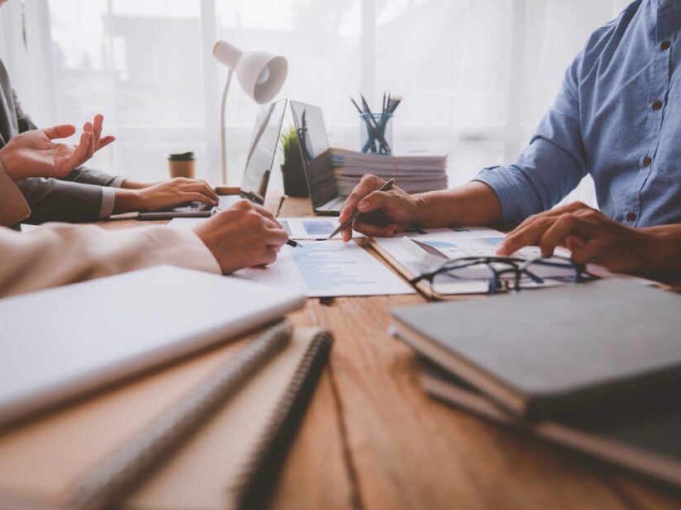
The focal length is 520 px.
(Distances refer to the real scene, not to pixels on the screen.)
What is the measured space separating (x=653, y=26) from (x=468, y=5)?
66.8 inches

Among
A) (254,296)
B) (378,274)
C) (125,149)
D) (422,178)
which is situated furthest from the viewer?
(125,149)

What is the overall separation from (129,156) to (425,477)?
2.71 m

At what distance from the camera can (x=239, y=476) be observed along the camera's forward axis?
259 millimetres

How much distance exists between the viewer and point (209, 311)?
1.39ft

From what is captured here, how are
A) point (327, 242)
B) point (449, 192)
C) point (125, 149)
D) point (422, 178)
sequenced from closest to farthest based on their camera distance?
point (327, 242)
point (449, 192)
point (422, 178)
point (125, 149)

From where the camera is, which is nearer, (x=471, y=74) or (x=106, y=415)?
(x=106, y=415)

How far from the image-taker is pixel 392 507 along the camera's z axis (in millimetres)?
281

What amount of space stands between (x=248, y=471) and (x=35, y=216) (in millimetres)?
1426

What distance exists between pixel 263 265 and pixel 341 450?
18.8 inches

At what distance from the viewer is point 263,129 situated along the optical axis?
5.83 feet

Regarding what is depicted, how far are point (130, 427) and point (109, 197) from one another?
4.16ft

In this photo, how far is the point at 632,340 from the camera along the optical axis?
1.24 ft

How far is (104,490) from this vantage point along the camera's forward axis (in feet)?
0.75

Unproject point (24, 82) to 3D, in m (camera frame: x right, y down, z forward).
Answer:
(-1.56, -0.85, 2.55)

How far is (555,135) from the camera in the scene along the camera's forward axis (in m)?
1.38

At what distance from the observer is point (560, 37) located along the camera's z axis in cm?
282

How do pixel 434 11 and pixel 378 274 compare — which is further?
pixel 434 11

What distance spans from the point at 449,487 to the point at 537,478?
0.17 ft

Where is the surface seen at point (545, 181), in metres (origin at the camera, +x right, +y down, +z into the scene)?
(0.52, -0.19, 1.33)

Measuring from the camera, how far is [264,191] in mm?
1597

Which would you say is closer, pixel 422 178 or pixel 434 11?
pixel 422 178

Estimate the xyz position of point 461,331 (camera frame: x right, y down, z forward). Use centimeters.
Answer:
(9, 6, 40)
